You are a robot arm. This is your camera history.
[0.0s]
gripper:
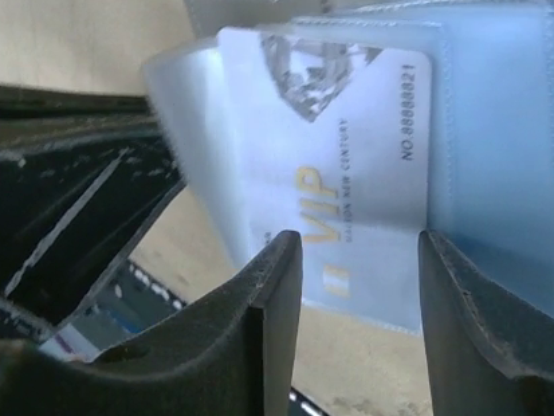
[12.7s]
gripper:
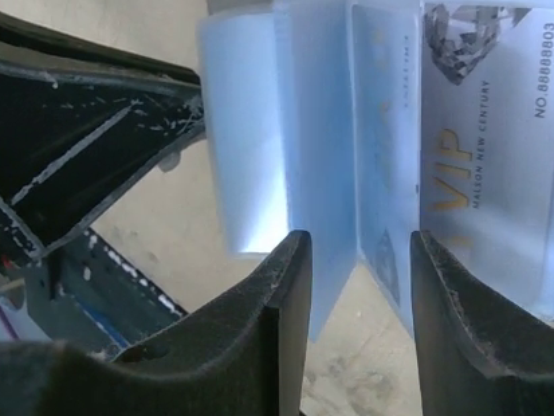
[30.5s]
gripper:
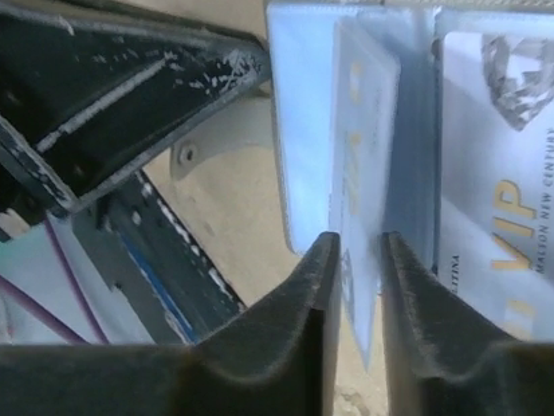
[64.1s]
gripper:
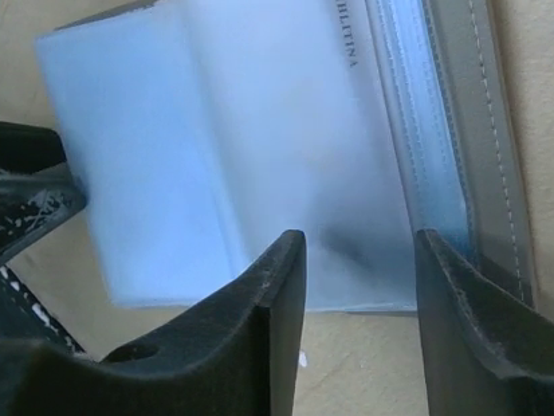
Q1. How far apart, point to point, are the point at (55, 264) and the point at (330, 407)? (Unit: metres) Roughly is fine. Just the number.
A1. 0.15

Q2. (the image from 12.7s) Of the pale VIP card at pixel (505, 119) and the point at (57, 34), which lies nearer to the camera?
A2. pale VIP card at pixel (505, 119)

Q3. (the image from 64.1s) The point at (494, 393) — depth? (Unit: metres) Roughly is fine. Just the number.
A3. 0.06

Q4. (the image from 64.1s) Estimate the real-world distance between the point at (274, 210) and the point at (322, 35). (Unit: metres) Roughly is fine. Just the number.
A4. 0.05

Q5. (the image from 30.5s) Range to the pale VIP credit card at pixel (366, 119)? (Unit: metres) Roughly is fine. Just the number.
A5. 0.16

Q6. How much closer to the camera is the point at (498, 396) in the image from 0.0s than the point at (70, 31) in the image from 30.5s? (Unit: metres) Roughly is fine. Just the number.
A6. 0.12

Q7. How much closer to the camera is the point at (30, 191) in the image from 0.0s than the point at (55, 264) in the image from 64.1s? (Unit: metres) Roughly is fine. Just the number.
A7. 0.12

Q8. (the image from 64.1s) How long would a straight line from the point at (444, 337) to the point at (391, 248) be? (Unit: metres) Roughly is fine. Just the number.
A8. 0.05

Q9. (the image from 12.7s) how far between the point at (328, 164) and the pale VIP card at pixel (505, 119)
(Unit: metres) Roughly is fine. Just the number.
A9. 0.05

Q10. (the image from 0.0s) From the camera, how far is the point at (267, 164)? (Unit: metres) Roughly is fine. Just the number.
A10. 0.16

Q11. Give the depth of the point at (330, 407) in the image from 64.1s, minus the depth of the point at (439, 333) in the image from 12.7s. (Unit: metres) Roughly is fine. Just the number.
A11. 0.11

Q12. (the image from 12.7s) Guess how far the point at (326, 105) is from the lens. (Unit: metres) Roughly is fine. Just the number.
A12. 0.17

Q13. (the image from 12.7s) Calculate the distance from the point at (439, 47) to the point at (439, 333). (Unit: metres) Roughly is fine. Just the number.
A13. 0.10

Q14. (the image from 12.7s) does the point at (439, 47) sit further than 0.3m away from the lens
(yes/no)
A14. No

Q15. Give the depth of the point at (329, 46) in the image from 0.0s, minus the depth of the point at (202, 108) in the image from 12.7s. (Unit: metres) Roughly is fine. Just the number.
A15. -0.07

